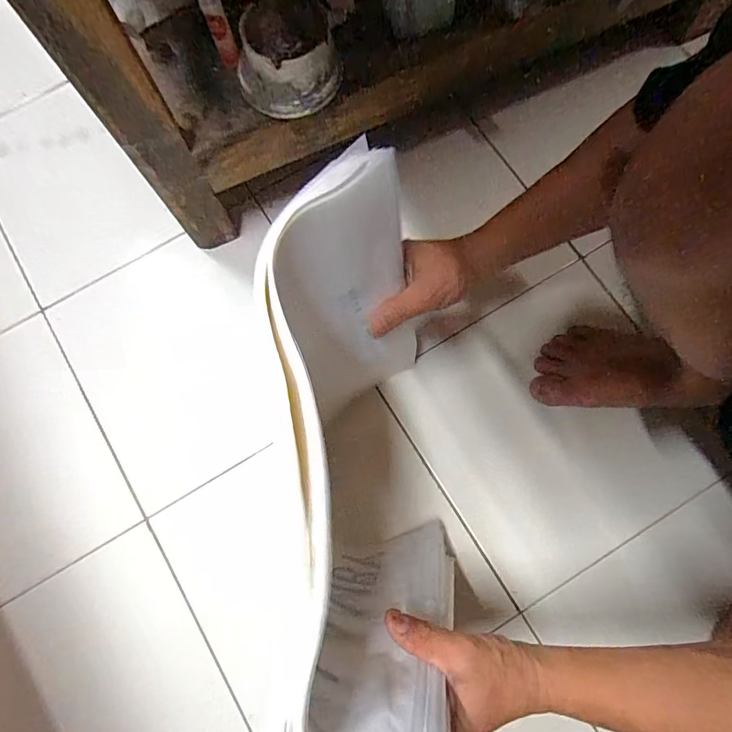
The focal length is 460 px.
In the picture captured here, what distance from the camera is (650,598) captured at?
45.2cm

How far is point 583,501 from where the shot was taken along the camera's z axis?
49.4cm

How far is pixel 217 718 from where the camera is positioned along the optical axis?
450mm

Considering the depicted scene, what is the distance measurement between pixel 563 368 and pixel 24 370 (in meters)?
0.64

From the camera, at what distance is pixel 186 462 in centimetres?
54.8

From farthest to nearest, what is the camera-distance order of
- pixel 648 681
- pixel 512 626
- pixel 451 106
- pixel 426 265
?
1. pixel 451 106
2. pixel 512 626
3. pixel 426 265
4. pixel 648 681

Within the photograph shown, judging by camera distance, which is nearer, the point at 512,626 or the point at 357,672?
the point at 357,672

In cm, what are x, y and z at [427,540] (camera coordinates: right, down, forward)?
(6.6, 18.7, 46.3)

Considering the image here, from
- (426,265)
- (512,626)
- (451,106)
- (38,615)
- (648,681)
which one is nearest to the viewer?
(648,681)

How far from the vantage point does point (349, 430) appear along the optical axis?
1.712 ft

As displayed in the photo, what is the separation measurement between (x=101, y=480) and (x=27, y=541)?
10.2cm

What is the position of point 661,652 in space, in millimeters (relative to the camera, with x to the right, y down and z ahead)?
(194, 189, 271)

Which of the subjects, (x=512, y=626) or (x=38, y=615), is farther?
(x=38, y=615)

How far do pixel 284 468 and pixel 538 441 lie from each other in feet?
0.96

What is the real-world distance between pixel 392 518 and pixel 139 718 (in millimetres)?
346

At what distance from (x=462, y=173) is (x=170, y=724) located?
785 mm

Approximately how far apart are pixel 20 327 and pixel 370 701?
606 millimetres

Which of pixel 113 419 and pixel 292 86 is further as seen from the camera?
pixel 113 419

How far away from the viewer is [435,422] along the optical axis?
53.1 cm

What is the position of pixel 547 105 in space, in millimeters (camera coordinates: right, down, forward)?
(255, -351, 684)

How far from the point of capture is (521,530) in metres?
0.49

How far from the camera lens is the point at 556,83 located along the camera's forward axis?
2.168ft

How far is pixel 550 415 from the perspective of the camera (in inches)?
20.42
